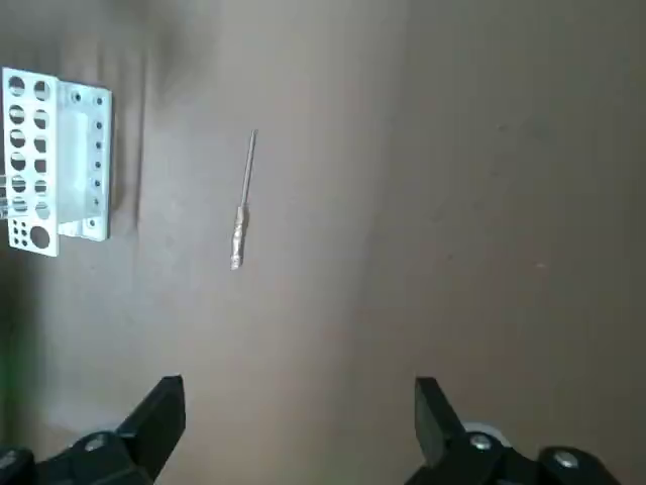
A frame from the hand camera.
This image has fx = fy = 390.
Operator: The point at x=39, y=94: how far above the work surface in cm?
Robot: roughly 9.0 centimeters
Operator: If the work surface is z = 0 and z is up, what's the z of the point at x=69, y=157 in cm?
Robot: roughly 3.9 centimeters
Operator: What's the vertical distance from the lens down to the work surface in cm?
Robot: roughly 51.5 centimeters
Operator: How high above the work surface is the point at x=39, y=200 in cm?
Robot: roughly 9.2 centimeters
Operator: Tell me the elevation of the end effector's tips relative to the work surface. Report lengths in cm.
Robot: roughly 37.9 centimeters
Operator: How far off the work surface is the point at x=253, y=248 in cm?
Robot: roughly 0.0 centimeters
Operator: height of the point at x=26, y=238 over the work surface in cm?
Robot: roughly 9.5 centimeters
